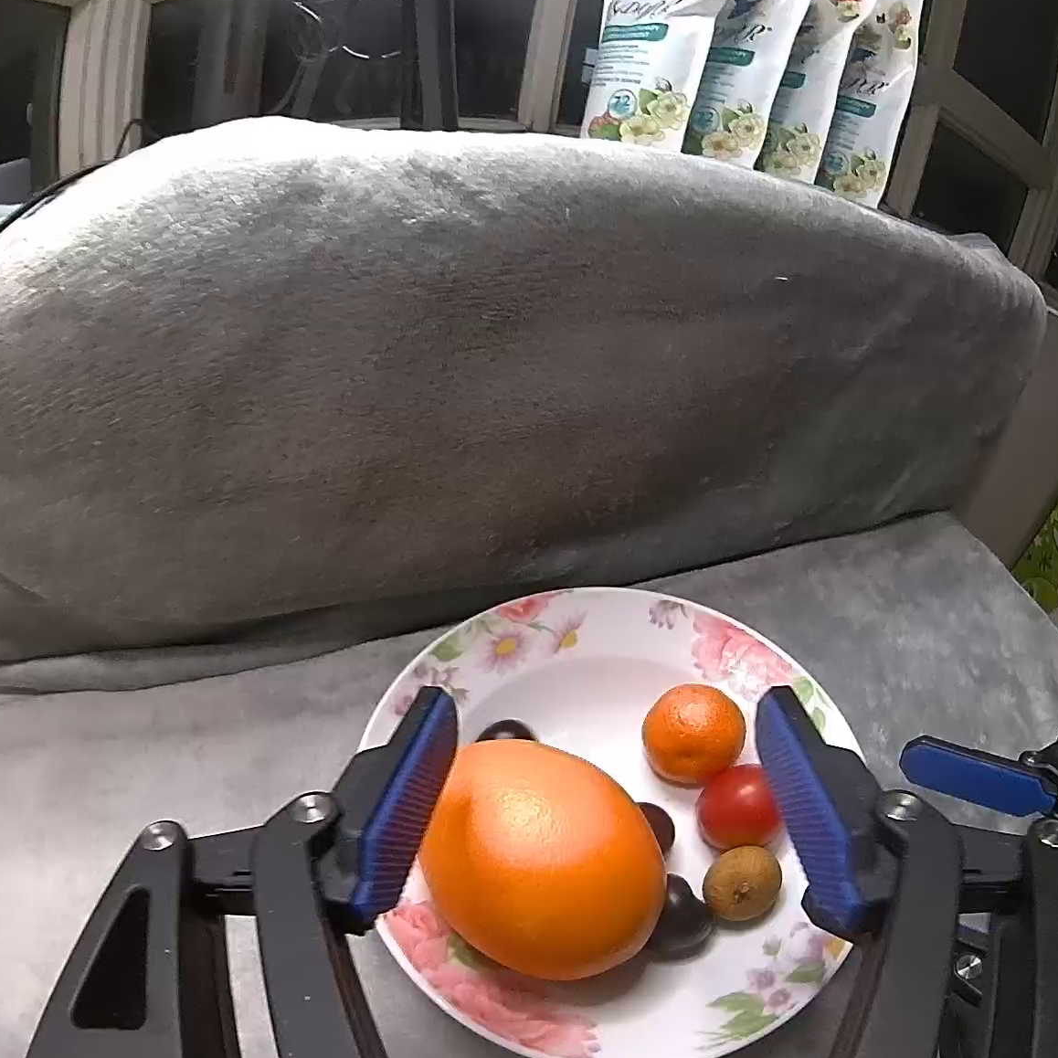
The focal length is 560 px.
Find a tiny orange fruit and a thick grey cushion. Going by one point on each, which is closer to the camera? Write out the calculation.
Tiny orange fruit: at (691, 727), depth ~ 18.3 cm
Thick grey cushion: at (275, 369), depth ~ 13.2 cm
Comparison: 13.2 < 18.3
Closer: thick grey cushion
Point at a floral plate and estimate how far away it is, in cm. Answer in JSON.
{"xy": [579, 666], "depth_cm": 21.8}
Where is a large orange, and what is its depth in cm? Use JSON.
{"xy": [538, 860], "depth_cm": 11.8}
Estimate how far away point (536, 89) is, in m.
0.64
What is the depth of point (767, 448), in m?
0.26
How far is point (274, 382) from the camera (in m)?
0.13
